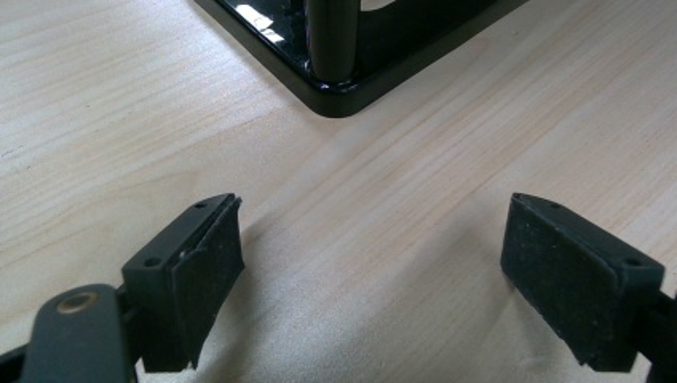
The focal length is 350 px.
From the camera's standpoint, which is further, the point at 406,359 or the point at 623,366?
the point at 406,359

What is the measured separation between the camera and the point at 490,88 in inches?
5.44

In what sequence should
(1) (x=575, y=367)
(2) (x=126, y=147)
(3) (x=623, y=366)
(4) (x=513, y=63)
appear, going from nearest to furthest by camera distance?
(3) (x=623, y=366) < (1) (x=575, y=367) < (2) (x=126, y=147) < (4) (x=513, y=63)

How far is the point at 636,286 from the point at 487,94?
0.317 ft

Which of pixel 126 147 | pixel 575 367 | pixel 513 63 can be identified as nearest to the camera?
pixel 575 367

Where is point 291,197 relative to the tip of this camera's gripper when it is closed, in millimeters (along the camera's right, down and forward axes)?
(-25, -6, 1)

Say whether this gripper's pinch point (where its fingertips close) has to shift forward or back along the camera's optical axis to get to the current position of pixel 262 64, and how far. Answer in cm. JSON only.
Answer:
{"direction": "forward", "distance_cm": 2.8}

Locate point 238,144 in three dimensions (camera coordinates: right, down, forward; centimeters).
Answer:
(-3.6, -1.7, 12.4)

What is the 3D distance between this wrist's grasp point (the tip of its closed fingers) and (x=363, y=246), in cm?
1.2

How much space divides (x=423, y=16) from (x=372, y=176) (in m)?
0.072

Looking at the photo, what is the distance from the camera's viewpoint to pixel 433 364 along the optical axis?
0.091 meters

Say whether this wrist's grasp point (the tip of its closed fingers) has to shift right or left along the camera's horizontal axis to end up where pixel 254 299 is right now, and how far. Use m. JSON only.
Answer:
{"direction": "left", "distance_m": 0.034}

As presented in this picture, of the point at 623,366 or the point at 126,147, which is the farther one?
the point at 126,147

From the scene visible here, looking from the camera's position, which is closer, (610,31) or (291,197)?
(291,197)

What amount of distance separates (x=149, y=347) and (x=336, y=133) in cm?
8.7

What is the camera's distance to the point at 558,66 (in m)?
0.145

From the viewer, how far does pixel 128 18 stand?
6.17 inches

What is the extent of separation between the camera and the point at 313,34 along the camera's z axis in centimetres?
10.8

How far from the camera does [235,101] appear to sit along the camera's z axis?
0.133 meters

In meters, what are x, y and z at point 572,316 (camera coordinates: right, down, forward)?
(0.046, 0.025, 0.068)

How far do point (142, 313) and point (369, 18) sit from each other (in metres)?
0.127

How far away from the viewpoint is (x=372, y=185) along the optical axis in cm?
11.6

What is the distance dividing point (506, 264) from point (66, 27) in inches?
7.92

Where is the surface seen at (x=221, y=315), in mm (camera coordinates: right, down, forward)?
(-33, 34, 96)

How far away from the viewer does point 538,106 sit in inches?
5.29

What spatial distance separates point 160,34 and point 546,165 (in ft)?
0.544

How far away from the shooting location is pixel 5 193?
114 mm
